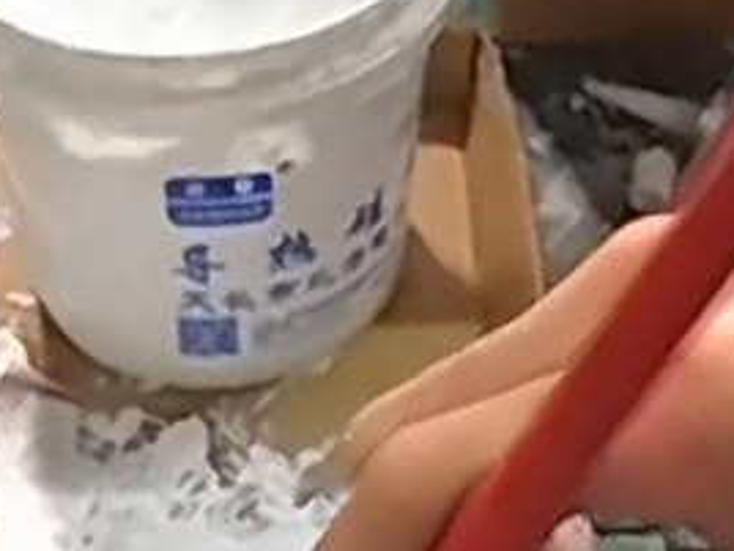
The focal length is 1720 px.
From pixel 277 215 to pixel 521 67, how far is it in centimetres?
15.8

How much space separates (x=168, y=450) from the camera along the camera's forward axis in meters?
0.438

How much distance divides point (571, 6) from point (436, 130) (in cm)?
5.8

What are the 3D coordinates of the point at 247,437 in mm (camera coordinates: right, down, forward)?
(-31, 41, 441)

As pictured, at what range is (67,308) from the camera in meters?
0.461

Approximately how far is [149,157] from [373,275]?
88 mm

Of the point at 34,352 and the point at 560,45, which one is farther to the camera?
the point at 560,45

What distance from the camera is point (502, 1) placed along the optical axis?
534 millimetres

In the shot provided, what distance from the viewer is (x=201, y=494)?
428mm

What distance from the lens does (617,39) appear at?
1.788 ft

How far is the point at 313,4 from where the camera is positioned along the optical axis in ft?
1.527

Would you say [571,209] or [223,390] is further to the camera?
[571,209]

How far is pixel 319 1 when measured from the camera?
464mm

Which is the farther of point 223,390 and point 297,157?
point 223,390

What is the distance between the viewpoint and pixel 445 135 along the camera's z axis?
0.522 meters

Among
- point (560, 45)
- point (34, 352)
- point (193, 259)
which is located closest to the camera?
point (193, 259)

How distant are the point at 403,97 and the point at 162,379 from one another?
99 millimetres

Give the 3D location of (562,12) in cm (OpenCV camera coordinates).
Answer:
(6.0, -8.1, 53.6)

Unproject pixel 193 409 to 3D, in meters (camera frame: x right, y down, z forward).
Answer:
(-0.045, 0.035, 0.448)

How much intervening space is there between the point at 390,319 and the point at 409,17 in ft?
0.397

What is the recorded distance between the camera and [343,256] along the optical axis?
0.430 metres

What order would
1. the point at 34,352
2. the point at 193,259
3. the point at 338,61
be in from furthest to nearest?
the point at 34,352 → the point at 193,259 → the point at 338,61

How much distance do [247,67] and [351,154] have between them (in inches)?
2.00
